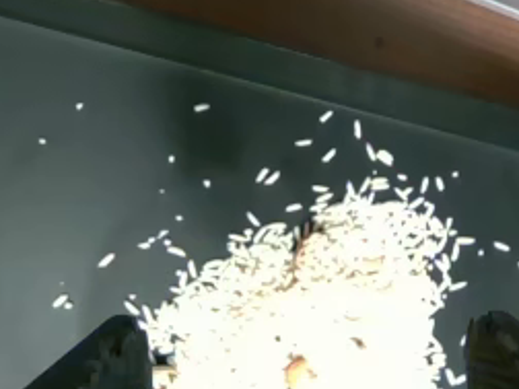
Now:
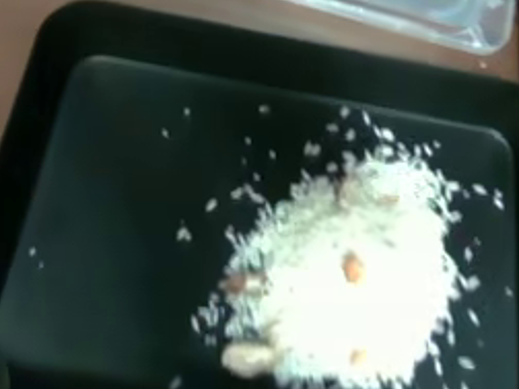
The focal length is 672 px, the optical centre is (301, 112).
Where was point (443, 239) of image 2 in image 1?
[435, 317]
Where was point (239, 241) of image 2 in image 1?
[144, 316]
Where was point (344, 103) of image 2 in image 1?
[327, 105]
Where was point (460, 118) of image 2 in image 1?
[496, 142]
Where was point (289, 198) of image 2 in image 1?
[224, 254]
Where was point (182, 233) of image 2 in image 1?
[60, 301]
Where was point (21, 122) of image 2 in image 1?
out of view
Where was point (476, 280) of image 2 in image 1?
[467, 373]
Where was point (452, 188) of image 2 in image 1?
[462, 242]
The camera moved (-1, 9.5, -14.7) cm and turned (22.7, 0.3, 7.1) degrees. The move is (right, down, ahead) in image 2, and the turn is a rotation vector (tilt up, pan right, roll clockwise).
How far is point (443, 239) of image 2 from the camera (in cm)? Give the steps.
In image 1: (435, 317)
Lens distortion: small
Corrected for the turn = (435, 317) rotated by (-22.7, -0.3, -7.1) degrees = (511, 643)
Disparity in y = 643 - 239 = 404 px
Pixels from centre = 643 - 112 = 531 px
Depth = (focal length × move down - pixels from centre × move ahead) / disparity = (672 × 9.5 - 531 × (-14.7)) / 404 = (6384 - (-7805.7)) / 404 = 14189.7 / 404 = 35.1 cm
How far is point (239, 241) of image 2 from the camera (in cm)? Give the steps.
In image 1: (144, 316)
Lens distortion: small
Corrected for the turn = (144, 316) rotated by (-22.7, -0.3, -7.1) degrees = (153, 693)
Disparity in y = 693 - 241 = 452 px
Pixels from centre = 693 - 112 = 581 px
Depth = (focal length × move down - pixels from centre × move ahead) / disparity = (672 × 9.5 - 581 × (-14.7)) / 452 = (6384 - (-8540.7)) / 452 = 14924.7 / 452 = 33.0 cm
